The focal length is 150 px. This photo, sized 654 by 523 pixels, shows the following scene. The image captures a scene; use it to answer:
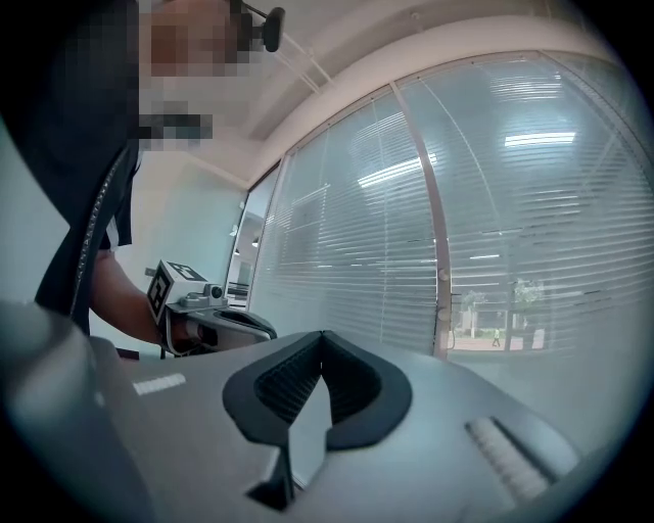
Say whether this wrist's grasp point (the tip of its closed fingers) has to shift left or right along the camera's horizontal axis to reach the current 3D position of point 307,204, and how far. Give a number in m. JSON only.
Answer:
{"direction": "left", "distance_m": 0.093}

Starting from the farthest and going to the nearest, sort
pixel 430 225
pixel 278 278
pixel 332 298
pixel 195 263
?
1. pixel 195 263
2. pixel 278 278
3. pixel 332 298
4. pixel 430 225

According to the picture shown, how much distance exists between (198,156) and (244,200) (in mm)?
891

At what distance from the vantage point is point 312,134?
1054 mm

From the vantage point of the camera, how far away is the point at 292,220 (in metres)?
0.899

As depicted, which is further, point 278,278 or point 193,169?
point 193,169

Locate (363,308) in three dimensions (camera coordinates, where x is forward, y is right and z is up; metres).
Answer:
(0.488, 0.127, -0.172)

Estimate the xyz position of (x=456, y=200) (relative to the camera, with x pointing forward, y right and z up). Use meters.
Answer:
(0.351, 0.379, 0.162)

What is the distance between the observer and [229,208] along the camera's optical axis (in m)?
1.676

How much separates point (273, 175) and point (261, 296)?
1.278 m

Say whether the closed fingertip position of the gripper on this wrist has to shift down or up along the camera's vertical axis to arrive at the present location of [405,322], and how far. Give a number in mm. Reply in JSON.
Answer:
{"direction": "down", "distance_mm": 132}

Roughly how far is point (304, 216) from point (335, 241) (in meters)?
0.301

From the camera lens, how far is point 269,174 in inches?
60.29

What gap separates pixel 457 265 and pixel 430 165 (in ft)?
1.122

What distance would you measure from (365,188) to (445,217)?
344 millimetres

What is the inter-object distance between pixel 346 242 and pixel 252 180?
5.641ft

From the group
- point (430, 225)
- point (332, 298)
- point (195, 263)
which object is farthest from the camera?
point (195, 263)

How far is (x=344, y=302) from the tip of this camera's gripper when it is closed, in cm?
45.5

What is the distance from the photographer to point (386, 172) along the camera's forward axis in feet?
1.799

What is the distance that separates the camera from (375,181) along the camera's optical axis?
577 millimetres

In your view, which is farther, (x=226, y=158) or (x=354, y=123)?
(x=226, y=158)

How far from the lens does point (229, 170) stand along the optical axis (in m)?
1.717

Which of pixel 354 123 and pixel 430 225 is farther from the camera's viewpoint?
pixel 354 123

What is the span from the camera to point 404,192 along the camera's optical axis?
1.579ft

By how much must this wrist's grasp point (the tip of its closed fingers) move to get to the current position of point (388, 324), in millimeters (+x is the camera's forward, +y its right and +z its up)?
(313, 198, -148)

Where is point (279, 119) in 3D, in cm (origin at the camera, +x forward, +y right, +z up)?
(179.0, -67.2, 205.2)

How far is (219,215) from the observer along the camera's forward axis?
159.0cm
